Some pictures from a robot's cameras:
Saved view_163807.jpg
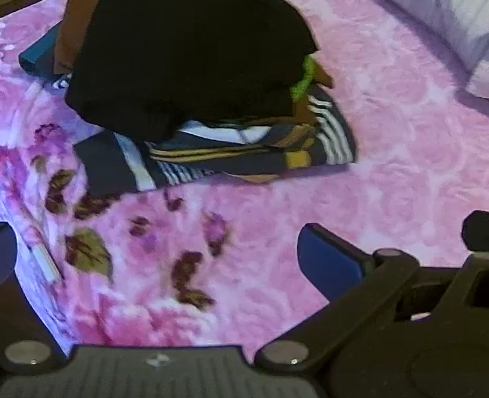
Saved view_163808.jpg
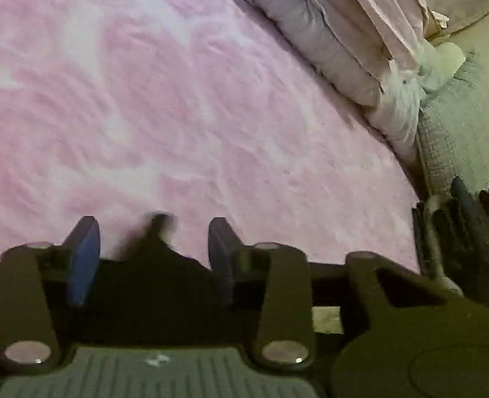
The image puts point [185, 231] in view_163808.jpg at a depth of 11.9 inches.
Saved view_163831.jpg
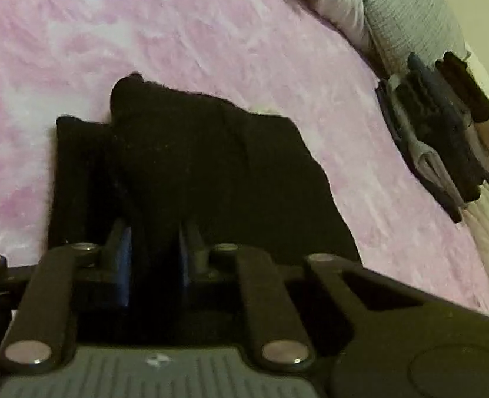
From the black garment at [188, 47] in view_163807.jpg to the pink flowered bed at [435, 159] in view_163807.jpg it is 13.7 inches.
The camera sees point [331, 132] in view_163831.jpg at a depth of 23.3 inches.
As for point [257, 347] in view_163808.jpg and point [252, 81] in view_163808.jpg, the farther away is point [252, 81] in view_163808.jpg.
